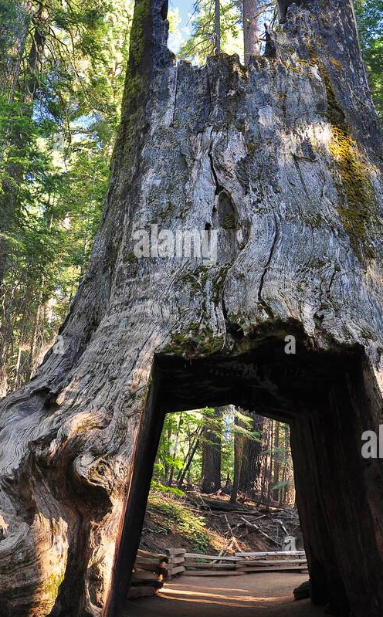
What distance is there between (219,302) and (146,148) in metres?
2.70

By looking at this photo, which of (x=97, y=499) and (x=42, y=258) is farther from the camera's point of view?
(x=42, y=258)

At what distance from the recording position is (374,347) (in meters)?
5.60

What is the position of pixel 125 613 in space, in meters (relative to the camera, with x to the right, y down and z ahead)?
(-0.70, 3.21, 6.54)

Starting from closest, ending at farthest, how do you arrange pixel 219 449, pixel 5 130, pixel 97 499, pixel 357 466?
1. pixel 97 499
2. pixel 357 466
3. pixel 5 130
4. pixel 219 449

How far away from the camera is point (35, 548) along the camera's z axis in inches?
167

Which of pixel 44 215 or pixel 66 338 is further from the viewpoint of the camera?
pixel 44 215

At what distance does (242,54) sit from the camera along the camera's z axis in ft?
73.1

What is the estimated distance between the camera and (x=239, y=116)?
7.43 metres

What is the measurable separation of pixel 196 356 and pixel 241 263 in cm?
117

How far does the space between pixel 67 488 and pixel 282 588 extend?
745 cm

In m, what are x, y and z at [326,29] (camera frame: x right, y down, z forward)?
(1.88, -3.90, 8.35)

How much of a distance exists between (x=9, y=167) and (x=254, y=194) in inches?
310

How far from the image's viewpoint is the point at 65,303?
1737 centimetres

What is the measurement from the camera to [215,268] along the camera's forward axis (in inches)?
247

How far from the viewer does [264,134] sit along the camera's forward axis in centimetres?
723

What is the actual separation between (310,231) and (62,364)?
296cm

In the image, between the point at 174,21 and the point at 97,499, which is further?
the point at 174,21

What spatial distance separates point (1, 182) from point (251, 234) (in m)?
7.86

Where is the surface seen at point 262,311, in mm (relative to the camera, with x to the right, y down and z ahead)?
(665, 23, 5695)

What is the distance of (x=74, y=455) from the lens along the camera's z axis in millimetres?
4754

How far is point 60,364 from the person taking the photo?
6281 mm

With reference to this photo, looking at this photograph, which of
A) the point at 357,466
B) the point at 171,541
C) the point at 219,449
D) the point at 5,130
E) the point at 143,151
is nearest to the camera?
the point at 357,466
